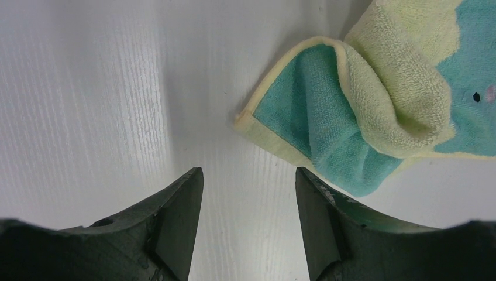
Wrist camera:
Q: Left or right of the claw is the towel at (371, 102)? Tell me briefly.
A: Right, judging by the image.
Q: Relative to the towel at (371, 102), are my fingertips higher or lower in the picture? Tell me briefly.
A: The fingertips are lower in the picture.
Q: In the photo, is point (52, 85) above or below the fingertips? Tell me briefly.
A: Point (52, 85) appears above the fingertips in the photo.
